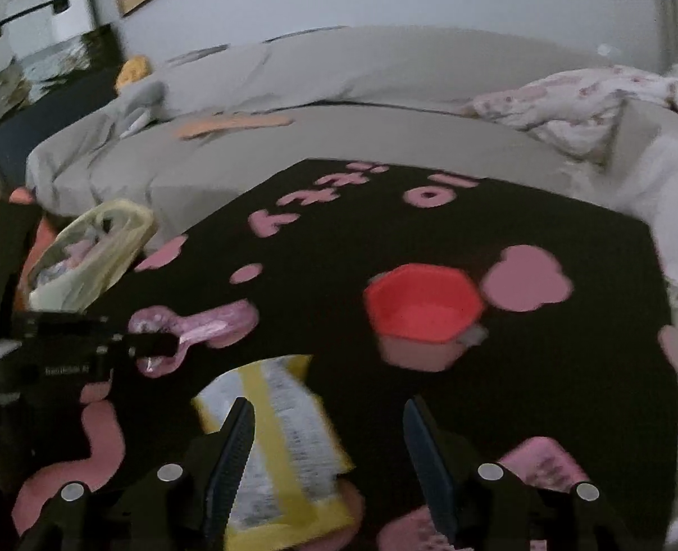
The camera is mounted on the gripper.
Q1. Range to the red cup?
A1. Somewhere near 20.0 centimetres.

Q2. Given the surface at <601, 464> and the surface at <209, 367>, return the one closer to the camera.
A2. The surface at <601, 464>.

Q3. Work out how far the trash bag is from the camera's viewpoint.
A3. It's about 37.0 centimetres away.

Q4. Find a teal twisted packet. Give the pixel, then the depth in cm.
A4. The camera can't see the teal twisted packet from here.

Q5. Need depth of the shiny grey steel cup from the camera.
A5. I can't tell, because I don't see any shiny grey steel cup.

Q6. is there a yellow packet here
Answer yes or no.
A6. yes

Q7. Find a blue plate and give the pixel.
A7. The camera can't see the blue plate from here.

